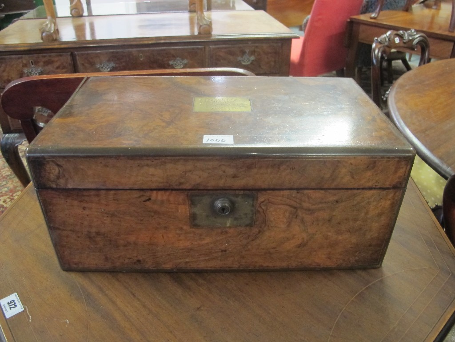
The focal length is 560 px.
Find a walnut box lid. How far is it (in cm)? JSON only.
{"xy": [221, 133], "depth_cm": 73.3}
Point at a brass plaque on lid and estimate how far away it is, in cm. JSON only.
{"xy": [221, 104], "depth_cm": 82.1}
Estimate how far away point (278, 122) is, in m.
0.767
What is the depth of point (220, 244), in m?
0.769
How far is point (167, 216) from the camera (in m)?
0.745
